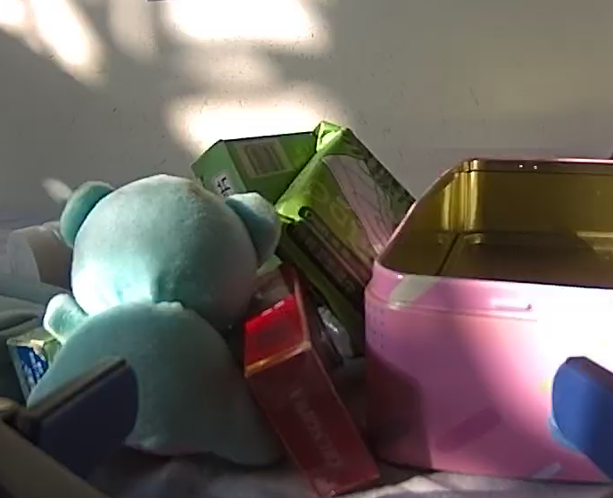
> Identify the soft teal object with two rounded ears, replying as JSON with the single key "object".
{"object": "plush toy"}
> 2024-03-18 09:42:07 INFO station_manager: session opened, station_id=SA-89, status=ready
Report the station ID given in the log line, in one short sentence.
The station ID is SA-89.
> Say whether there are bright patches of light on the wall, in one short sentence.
Yes, there are bright patches of light on the wall.
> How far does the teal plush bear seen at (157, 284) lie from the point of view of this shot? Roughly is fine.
22 centimetres
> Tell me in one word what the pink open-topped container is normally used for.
Storage
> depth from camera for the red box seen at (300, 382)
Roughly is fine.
20 centimetres
